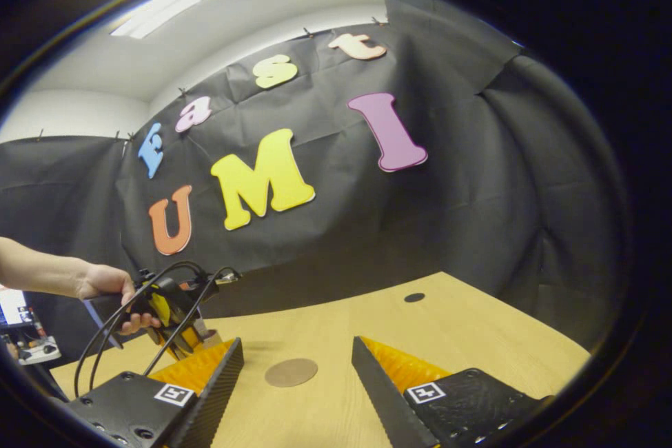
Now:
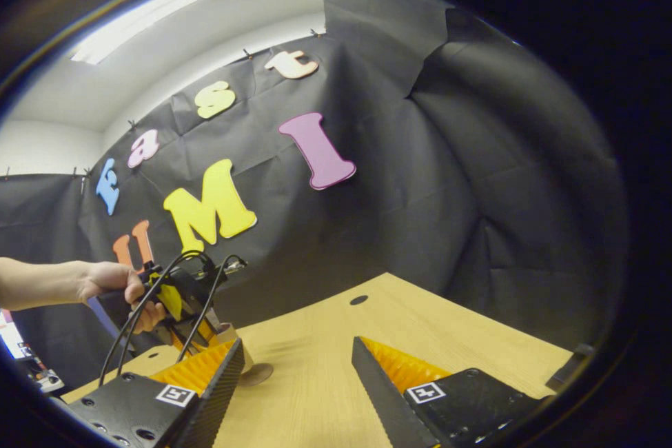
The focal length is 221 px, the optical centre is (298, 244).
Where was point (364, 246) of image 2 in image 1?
[425, 239]
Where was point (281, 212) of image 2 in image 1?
[343, 190]
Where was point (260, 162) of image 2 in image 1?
[325, 135]
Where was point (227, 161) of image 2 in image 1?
[287, 131]
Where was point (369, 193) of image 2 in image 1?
[437, 183]
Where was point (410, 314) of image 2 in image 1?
[473, 319]
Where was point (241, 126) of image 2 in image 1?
[303, 99]
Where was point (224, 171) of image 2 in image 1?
[283, 141]
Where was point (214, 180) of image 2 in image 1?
[271, 150]
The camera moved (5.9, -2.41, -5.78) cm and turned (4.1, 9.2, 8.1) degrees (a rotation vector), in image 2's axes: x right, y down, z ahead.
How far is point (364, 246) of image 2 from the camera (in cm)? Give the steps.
Match in image 1: (425, 239)
Lens distortion: too large to triangulate
Estimated depth ≈ 64.1 cm
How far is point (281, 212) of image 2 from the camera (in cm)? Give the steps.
Match in image 1: (343, 190)
Lens distortion: too large to triangulate
Estimated depth ≈ 66.5 cm
